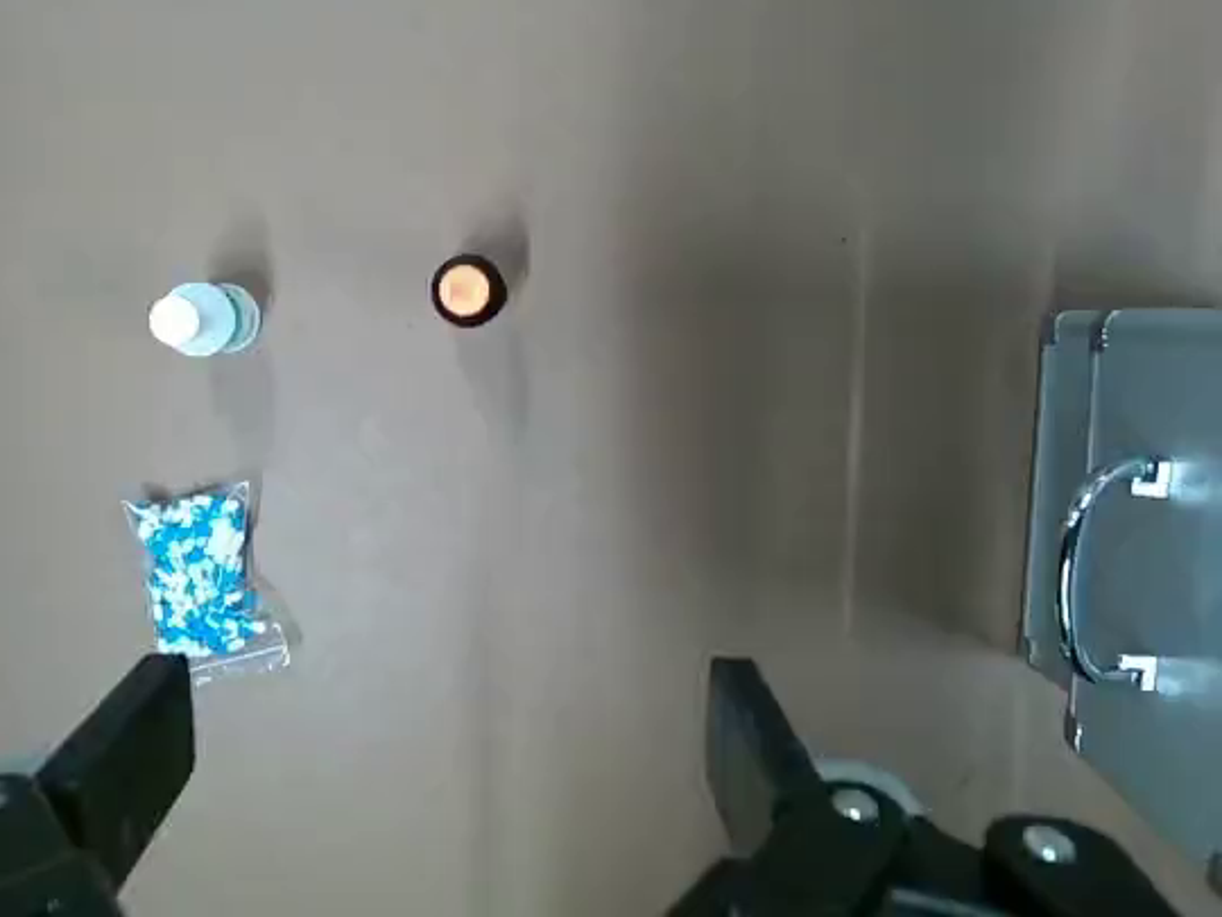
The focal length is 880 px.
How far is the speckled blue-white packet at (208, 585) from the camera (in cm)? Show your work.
True size: about 13.3 cm
Edges: (188, 496), (229, 673)
Size in pixels = sqrt((229 - 188)^2 + (673 - 496)^2) = 182 px
Depth = focal length * true size / size in pixels = 880 * 13.3 / 182 = 64.3 cm
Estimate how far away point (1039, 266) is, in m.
0.592
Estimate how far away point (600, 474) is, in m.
0.613
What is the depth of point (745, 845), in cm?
11.5
